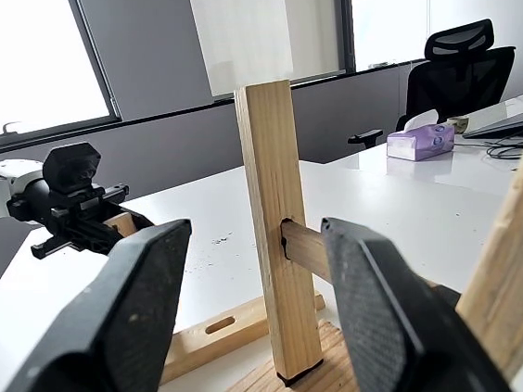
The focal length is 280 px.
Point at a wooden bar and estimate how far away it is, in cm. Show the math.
Pixel: (263, 105)
Edge pixels: (261, 84), (295, 376)
Size in the image = √((295 − 261)² + (376 − 84)²) = 294 px
Physical size ≈ 20.7 cm
Depth = focal length × physical size ÷ size in the image = 280 × 20.7 ÷ 294 = 19.7 cm
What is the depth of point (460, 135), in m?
0.799
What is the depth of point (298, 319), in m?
0.205
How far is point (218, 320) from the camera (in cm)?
28.7
